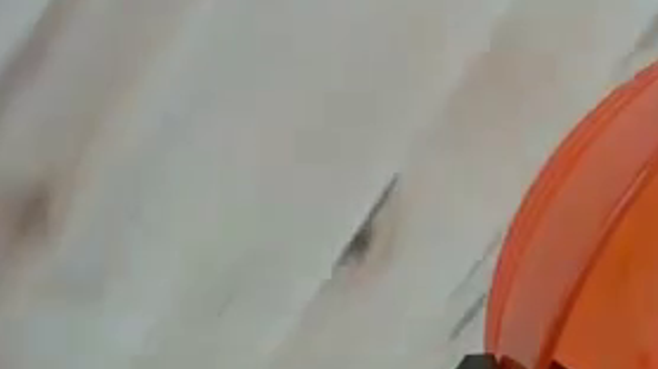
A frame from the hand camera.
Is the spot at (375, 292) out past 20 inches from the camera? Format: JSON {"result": false}
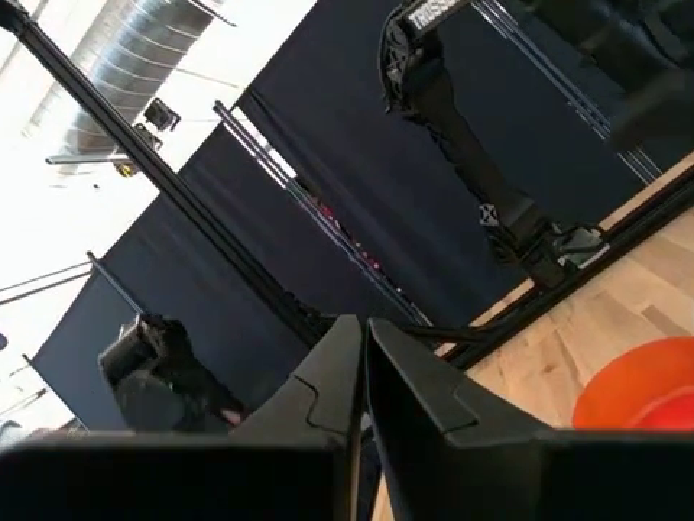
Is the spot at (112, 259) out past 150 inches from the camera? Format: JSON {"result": false}
